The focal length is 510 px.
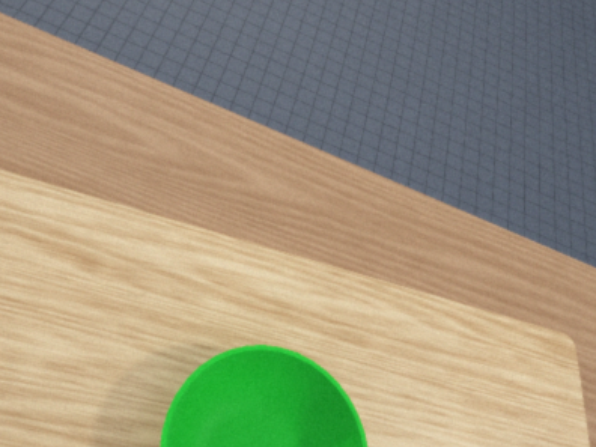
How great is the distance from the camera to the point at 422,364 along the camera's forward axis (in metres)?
0.354

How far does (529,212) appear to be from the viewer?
1772mm

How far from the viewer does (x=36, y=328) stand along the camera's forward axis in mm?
268

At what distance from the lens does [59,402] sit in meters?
0.254

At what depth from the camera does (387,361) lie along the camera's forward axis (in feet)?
1.131

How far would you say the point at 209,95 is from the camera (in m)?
1.513

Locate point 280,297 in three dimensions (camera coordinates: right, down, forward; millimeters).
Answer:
(-12, 50, 338)

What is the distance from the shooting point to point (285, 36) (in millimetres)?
1756

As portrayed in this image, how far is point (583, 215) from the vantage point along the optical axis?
186.4cm

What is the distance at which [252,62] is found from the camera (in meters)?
1.642

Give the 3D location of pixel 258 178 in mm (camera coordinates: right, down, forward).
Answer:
(-31, -33, 383)
